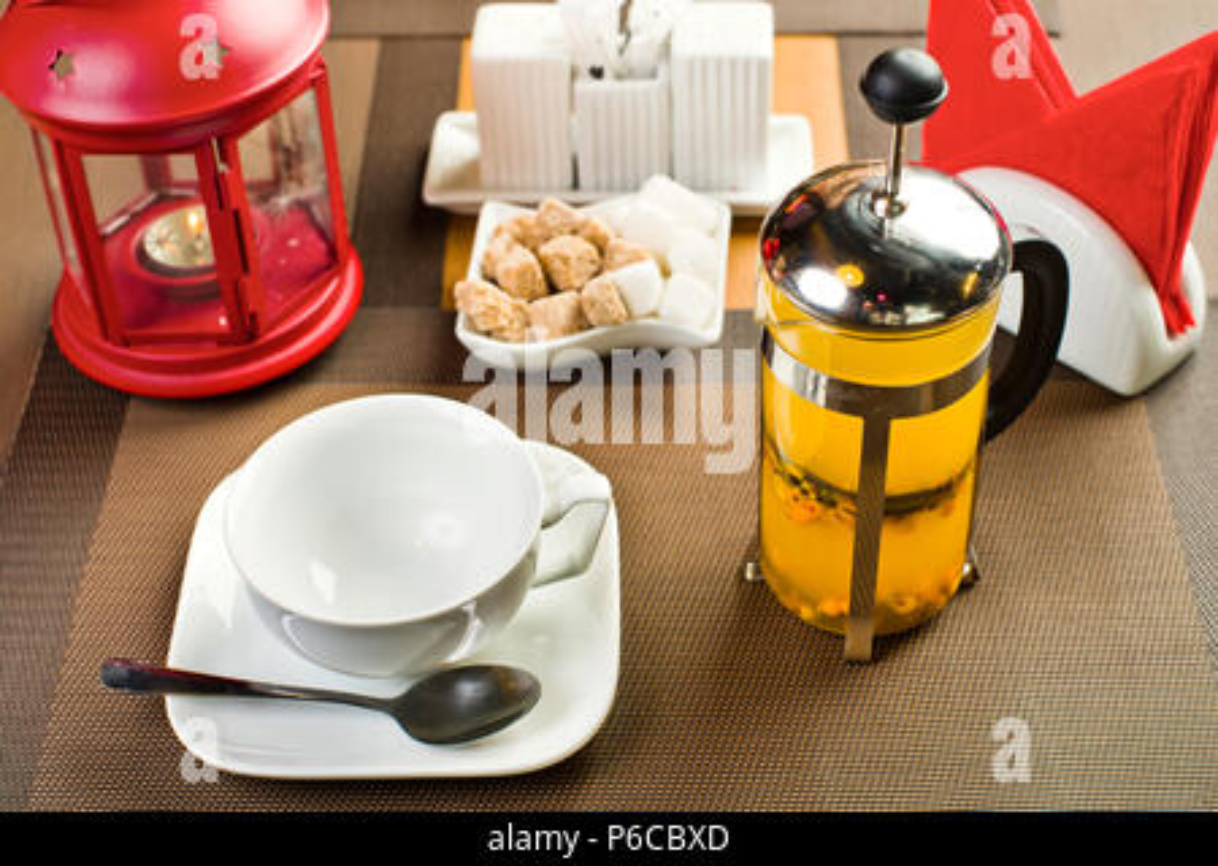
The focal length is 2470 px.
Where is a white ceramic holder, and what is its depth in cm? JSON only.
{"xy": [1094, 285], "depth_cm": 92.5}
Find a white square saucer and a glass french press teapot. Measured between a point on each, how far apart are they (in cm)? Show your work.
White square saucer: at (377, 740), depth ~ 80.3 cm
Glass french press teapot: at (889, 374), depth ~ 77.6 cm
Offset across the image ~ 20.1 cm
Depth offset = 80.3 - 77.6 = 2.7 cm
Straight-line distance = sqrt(offset across the image**2 + depth offset**2) = sqrt(20.1**2 + 2.7**2) = 20.3 cm
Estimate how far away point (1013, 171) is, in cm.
93.5
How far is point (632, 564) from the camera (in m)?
0.884
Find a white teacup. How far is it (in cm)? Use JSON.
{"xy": [399, 531], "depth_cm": 85.8}
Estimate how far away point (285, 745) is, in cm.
80.3
